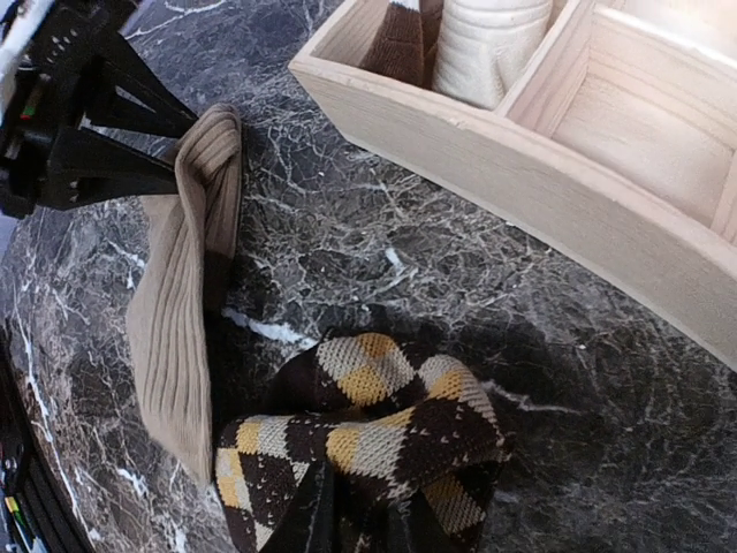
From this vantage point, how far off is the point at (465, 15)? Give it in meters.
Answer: Around 0.104 meters.
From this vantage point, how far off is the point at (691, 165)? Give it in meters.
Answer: Around 0.109 meters.
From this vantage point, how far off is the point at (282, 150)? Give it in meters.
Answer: Around 0.187 meters.
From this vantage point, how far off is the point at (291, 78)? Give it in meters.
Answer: Around 0.201 meters.
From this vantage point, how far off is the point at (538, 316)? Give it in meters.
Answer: Around 0.123 meters.
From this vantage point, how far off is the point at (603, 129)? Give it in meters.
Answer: Around 0.126 meters.
